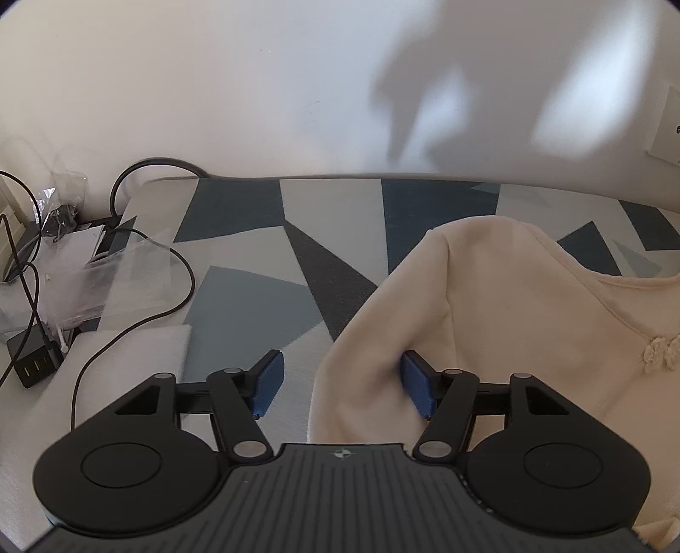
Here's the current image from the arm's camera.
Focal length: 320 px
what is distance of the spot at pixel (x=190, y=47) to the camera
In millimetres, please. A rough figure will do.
roughly 184 mm

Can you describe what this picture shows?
A black two-fingered gripper with blue pads reaches toward a pale beige garment lying on a surface with a grey and white geometric pattern, with black cables and clear plastic off to the left.

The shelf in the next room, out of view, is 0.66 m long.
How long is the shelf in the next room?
0.66 m

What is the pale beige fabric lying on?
A geometric-patterned surface

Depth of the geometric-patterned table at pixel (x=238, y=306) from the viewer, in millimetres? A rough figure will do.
roughly 204 mm

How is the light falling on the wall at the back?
Bright patches with soft shadows

